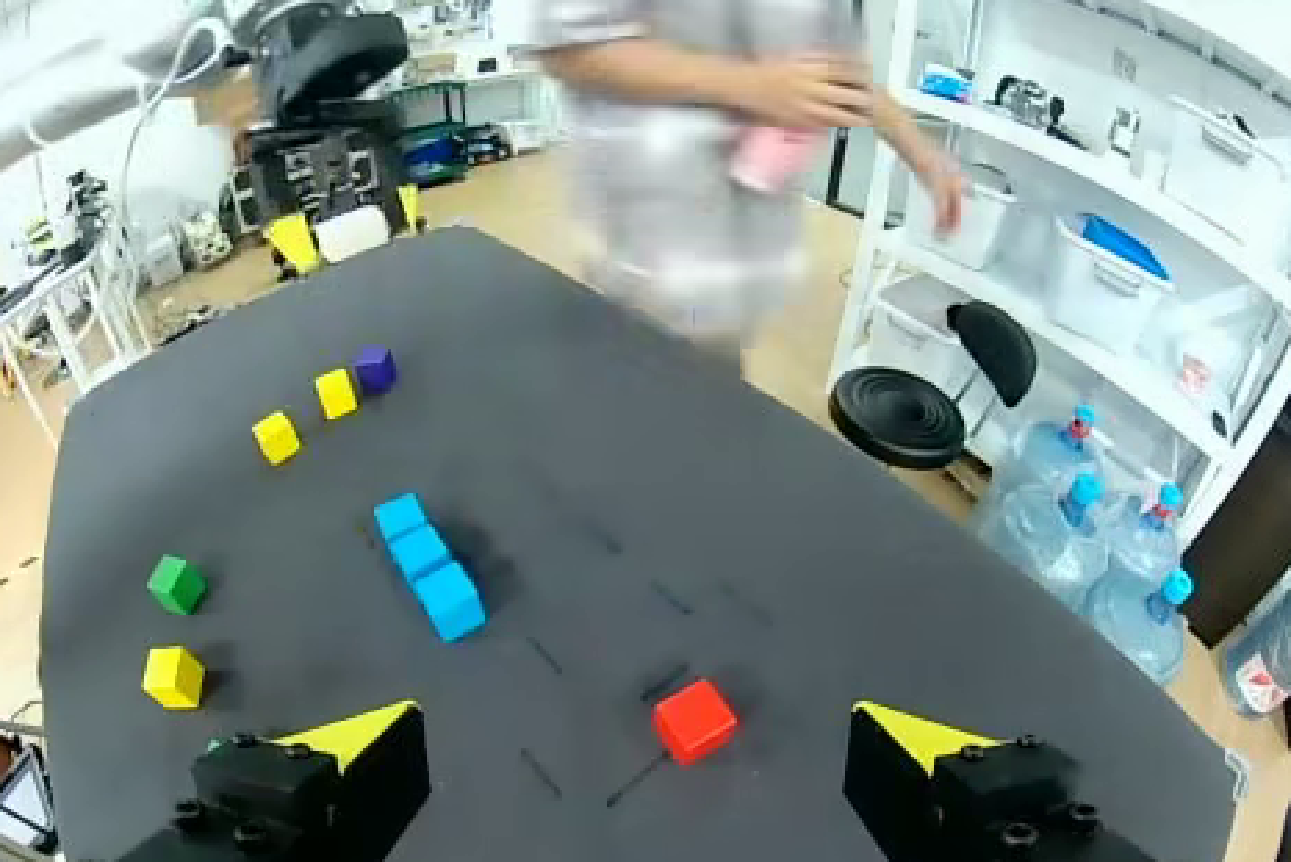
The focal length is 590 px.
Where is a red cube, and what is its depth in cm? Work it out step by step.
Pixel: (691, 719)
Edges: (664, 742), (724, 702)
Apparent span = √((724 − 664)² + (742 − 702)²) = 72 px
Physical span ≈ 3.6 cm
Distance from the camera = focal length × physical span ÷ apparent span = 590 × 3.6 ÷ 72 = 29.5 cm
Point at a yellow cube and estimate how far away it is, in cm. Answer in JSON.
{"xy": [175, 672], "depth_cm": 26.0}
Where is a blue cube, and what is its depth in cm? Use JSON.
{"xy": [447, 594], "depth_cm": 32.3}
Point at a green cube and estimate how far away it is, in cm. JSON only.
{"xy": [175, 583], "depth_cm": 30.9}
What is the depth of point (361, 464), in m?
0.436
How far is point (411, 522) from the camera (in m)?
0.358
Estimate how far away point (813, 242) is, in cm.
266.1
